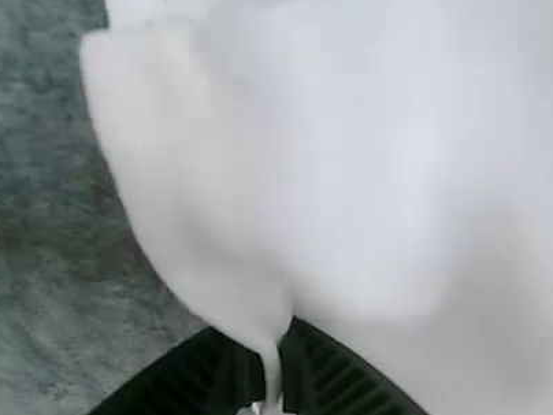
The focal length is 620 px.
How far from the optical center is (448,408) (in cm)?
13.8

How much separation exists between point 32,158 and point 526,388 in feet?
0.374

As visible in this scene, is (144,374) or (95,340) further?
(95,340)

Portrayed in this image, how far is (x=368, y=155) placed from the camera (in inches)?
4.36

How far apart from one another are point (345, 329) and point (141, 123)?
59 mm

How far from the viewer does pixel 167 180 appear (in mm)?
117

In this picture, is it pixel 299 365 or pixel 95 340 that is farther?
pixel 95 340

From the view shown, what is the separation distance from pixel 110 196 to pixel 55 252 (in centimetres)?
2.0

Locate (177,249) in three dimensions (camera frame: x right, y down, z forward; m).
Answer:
(-0.020, 0.008, 0.124)

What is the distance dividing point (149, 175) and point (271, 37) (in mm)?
35

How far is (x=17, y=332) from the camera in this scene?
14.4 centimetres

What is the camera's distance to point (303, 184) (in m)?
0.114

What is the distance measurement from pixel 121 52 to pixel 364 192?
49 mm

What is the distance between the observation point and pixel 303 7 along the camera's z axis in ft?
0.322

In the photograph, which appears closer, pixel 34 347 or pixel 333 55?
pixel 333 55

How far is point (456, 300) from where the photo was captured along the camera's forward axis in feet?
0.411

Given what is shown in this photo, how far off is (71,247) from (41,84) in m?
0.035

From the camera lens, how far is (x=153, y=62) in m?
0.106

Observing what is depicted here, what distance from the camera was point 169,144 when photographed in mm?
113

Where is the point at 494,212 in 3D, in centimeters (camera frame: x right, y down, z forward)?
(4.2, 0.1, 11.5)

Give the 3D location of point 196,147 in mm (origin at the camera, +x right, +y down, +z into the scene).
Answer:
(-14, -11, 113)
